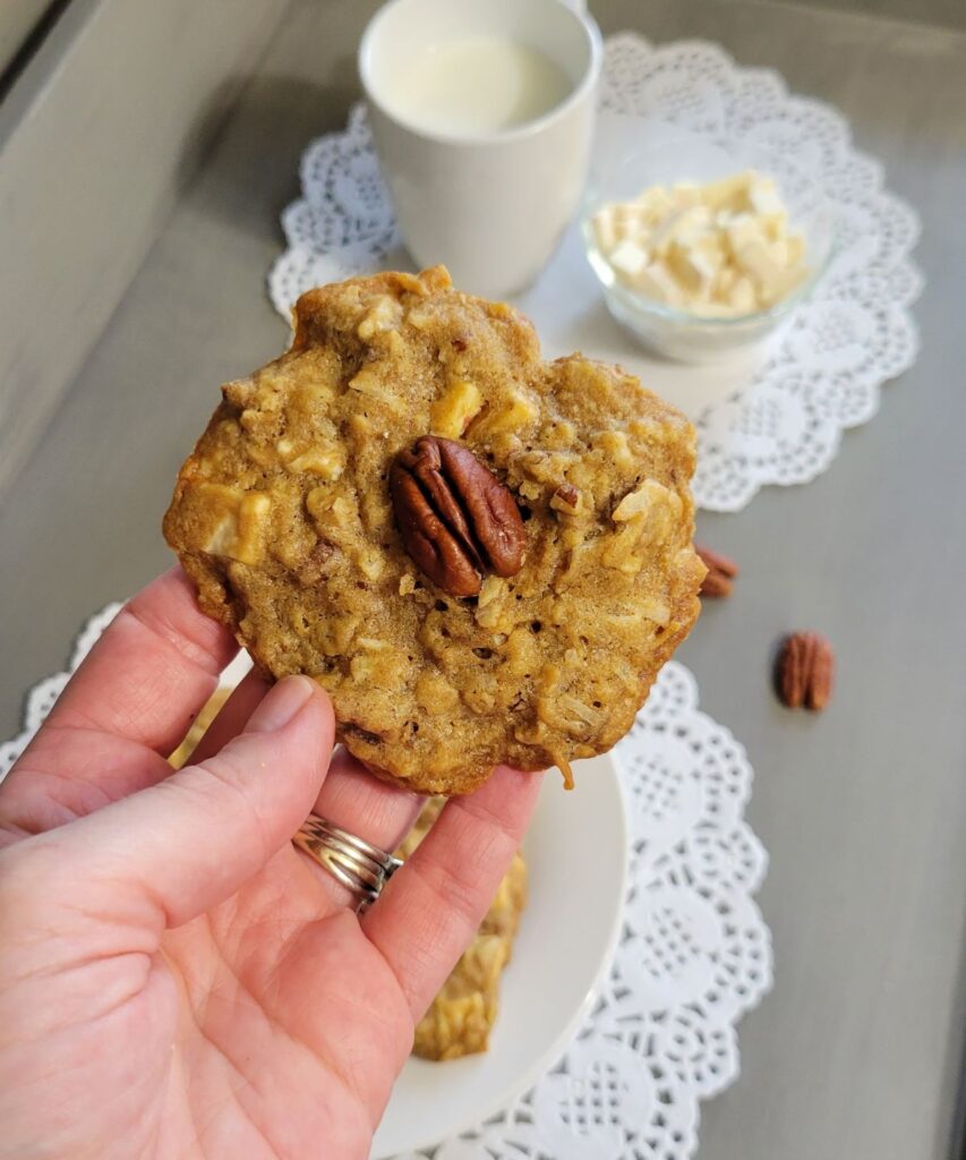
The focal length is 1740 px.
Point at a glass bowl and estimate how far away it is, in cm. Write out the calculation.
Pixel: (707, 168)
Opposite edges: (618, 322), (792, 163)
Apparent size = sqrt((792 - 618)^2 + (322 - 163)^2) = 236 px
Real size ≈ 7.4 cm
Depth = focal length * real size / apparent size = 1740 * 7.4 / 236 = 54.6 cm
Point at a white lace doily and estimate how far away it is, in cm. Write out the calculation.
Pixel: (752, 395)
Opposite edges: (301, 163), (914, 326)
Apparent size = sqrt((914 - 301)^2 + (326 - 163)^2) = 634 px
Real size ≈ 20.9 cm
Depth = focal length * real size / apparent size = 1740 * 20.9 / 634 = 57.4 cm
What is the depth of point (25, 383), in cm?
53.7
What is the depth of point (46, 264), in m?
0.530
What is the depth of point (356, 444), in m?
0.389
